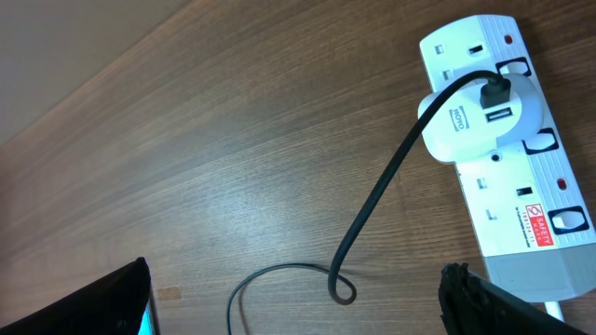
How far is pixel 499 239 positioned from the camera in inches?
8.23

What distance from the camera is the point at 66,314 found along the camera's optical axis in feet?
0.203

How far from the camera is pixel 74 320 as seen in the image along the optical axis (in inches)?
2.51

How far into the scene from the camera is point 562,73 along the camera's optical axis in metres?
0.221

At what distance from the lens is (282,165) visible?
0.328m

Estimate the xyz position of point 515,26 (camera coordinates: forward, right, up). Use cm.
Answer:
(22.2, 16.3, 10.4)

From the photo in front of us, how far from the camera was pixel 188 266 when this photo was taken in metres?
0.380

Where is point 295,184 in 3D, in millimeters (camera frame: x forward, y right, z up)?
(319, 1, -19)

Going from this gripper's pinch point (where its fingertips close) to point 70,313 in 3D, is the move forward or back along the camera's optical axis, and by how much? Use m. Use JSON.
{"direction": "back", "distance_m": 0.032}

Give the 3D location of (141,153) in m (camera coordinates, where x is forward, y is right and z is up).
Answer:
(0.449, -0.230, 0.020)

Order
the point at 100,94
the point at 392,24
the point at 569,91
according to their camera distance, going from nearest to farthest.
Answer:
1. the point at 569,91
2. the point at 392,24
3. the point at 100,94

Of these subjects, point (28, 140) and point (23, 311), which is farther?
point (28, 140)

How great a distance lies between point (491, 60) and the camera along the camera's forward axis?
0.726ft

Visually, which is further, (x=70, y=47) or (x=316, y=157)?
(x=70, y=47)

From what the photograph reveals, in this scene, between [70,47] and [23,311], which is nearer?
[70,47]

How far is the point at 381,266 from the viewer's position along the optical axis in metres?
0.270

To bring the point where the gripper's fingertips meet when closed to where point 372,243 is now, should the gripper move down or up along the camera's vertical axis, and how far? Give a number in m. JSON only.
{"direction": "down", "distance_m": 0.035}

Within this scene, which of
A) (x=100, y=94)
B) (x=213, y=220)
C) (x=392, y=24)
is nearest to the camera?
(x=392, y=24)

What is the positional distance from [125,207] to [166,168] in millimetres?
105

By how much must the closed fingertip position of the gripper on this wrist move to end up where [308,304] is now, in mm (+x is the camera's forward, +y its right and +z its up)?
(204, 14, -103)

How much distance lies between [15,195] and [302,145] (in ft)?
2.263

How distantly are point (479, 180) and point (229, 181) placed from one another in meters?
0.256

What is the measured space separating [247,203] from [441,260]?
0.671 feet

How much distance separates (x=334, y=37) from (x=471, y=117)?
173mm

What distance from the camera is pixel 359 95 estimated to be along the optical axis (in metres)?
0.294

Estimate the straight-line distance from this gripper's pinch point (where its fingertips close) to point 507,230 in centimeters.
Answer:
18.6

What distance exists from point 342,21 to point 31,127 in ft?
2.268
